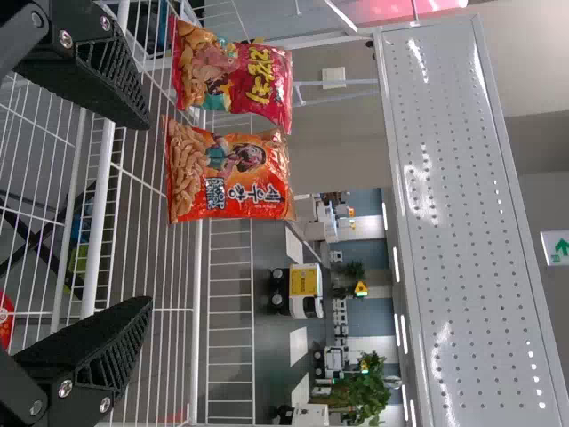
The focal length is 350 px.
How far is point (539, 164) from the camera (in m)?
2.047
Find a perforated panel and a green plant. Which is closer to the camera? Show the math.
Perforated panel: pixel (480, 222), depth ≈ 54.3 cm
Green plant: pixel (360, 391), depth ≈ 692.7 cm
Compare the depths: 54.3 < 692.7
Closer to the camera: perforated panel
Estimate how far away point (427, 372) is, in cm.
50.2
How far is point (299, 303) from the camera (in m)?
4.653
